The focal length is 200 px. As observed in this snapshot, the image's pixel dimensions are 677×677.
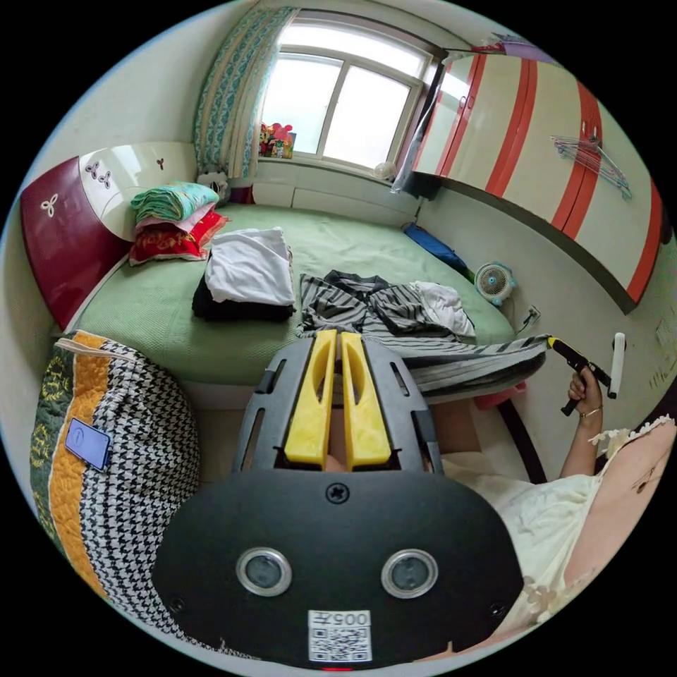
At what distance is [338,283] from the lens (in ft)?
2.752

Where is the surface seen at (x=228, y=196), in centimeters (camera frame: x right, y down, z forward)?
(-102.9, -135.0, 135.8)

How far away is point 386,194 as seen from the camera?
1.844 meters

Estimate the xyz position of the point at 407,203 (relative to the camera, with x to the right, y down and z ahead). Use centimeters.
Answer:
(80.1, -166.3, 194.8)

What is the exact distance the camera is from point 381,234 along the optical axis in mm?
1693

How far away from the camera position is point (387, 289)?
35.09 inches

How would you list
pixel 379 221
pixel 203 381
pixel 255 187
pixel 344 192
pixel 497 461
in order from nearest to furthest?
pixel 203 381 < pixel 497 461 < pixel 255 187 < pixel 344 192 < pixel 379 221

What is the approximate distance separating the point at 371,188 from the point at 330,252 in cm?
140.4

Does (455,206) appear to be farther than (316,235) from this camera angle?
Yes

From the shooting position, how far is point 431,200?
5.802 ft

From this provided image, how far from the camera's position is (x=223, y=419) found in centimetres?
82.5

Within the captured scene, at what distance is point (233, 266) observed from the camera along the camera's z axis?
1.827ft

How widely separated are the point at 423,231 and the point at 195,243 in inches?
81.42

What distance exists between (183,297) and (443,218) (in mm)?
2364

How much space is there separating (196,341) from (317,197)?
1.960 metres

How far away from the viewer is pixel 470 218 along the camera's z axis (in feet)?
4.711

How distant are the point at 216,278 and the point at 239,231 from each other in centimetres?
33.3

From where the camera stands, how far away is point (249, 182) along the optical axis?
1.439 meters

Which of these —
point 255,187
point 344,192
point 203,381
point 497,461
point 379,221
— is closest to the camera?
point 203,381

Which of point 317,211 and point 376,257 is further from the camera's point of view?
point 317,211

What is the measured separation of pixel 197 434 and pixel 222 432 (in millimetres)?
156

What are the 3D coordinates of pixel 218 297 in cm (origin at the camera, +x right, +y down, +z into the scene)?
(-35.2, -13.0, 50.1)

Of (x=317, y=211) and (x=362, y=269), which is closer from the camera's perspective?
(x=362, y=269)
